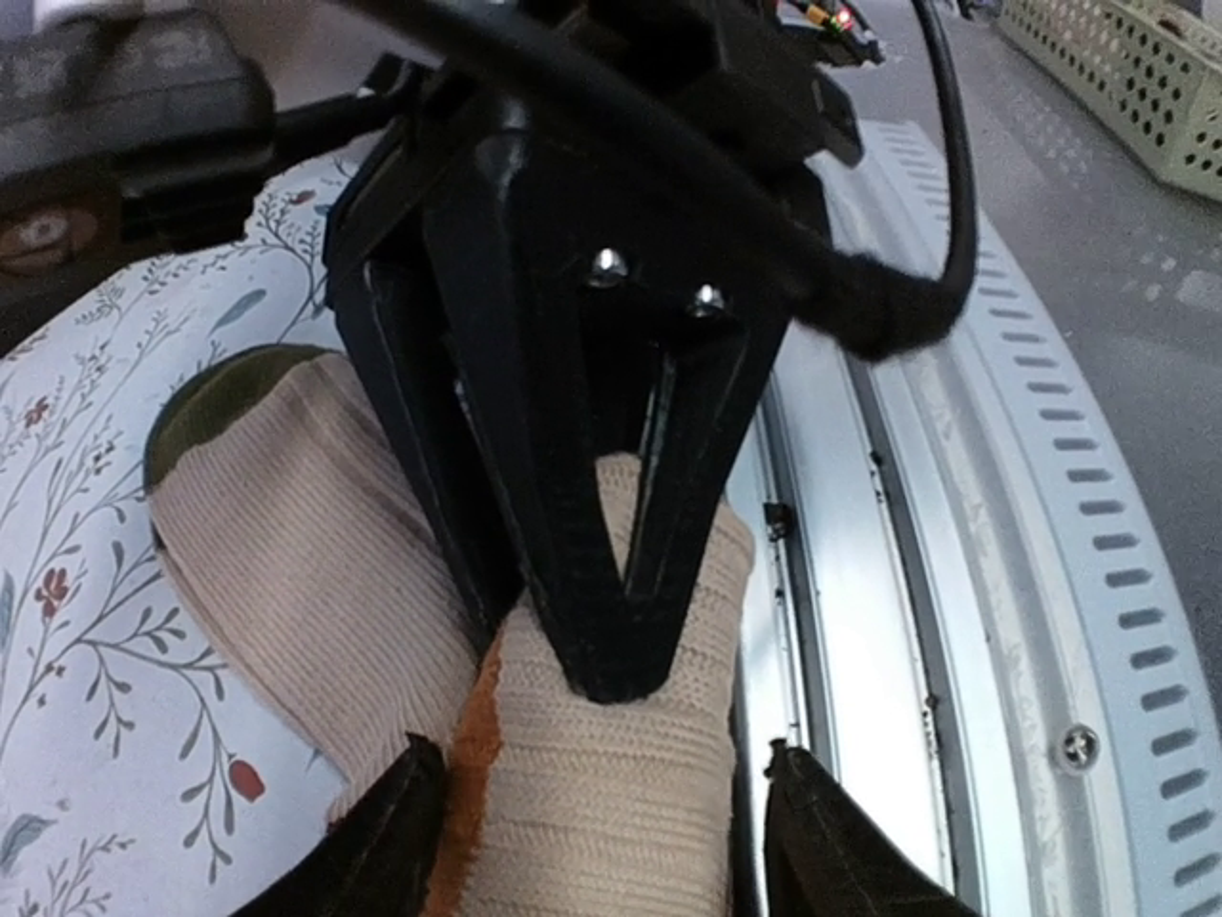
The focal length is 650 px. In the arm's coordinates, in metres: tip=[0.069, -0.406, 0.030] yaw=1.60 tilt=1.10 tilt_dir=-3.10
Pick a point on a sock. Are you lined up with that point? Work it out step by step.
Sock: pixel (587, 810)
Where the gripper would land, going straight down: (607, 779)
Gap right in the picture ≈ -0.002 m
Gap up in the picture ≈ -0.007 m
Picture right, in the arm's axes = (cos(yaw), sin(yaw)) = (cos(1.60), sin(1.60)) = (-0.029, 1.000)
Picture up, in the arm's axes = (-sin(yaw), cos(yaw)) = (-1.000, -0.029)
Move = gap right × picture right + gap up × picture up = -0.002 × (-0.029, 1.000) + (-0.007) × (-1.000, -0.029) = (0.007, -0.002) m
Goal = tip + move = (0.069, -0.406) + (0.007, -0.002) = (0.076, -0.408) m
Length of the move = √(0.007² + (-0.002)²) = 0.007 m
Lined up (within 0.02 m)? 0.007 < 0.02, so yes
